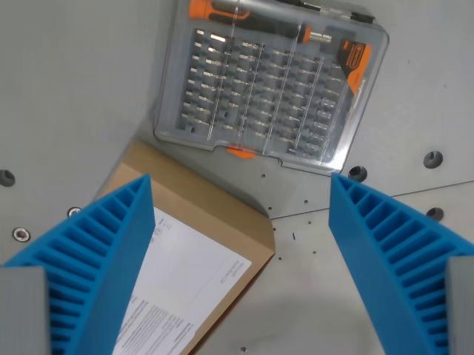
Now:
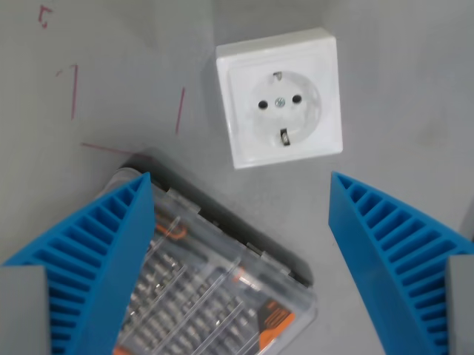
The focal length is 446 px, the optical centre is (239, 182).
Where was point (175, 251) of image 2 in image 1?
[248, 36]
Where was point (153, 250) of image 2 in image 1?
[230, 42]
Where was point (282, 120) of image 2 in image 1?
out of view
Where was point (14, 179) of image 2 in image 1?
[107, 36]
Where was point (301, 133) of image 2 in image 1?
out of view
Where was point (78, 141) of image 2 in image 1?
out of view
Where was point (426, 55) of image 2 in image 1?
out of view
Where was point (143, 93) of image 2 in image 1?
out of view
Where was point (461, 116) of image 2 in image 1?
out of view
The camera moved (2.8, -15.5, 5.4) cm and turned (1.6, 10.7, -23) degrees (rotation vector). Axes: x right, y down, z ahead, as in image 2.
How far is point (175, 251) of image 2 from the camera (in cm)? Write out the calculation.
In image 1: (248, 36)
Lens distortion: small
Corrected for the turn = (248, 36) rotated by (-1.6, -10.7, 23) degrees = (221, 48)
Disparity in y = 48 - 251 = -203 px
Pixels from centre = 48 - 182 = -134 px
Depth = (focal length * move down - pixels from centre * move ahead) / disparity = (446 * (-15.5) - (-134) * 5.4) / (-203) = (-6913 - (-723.6)) / (-203) = -6189.4 / (-203) = 30.5 cm
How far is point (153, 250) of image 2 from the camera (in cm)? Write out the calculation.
In image 1: (230, 42)
Lens distortion: small
Corrected for the turn = (230, 42) rotated by (-1.6, -10.7, 23) degrees = (202, 45)
Disparity in y = 45 - 250 = -205 px
Pixels from centre = 45 - 182 = -137 px
Depth = (focal length * move down - pixels from centre * move ahead) / disparity = (446 * (-15.5) - (-137) * 5.4) / (-205) = (-6913 - (-739.8)) / (-205) = -6173.2 / (-205) = 30.1 cm
